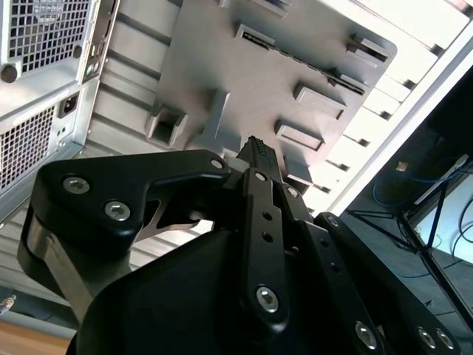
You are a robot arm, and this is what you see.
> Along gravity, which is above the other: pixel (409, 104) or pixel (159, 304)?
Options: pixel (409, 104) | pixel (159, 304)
pixel (159, 304)
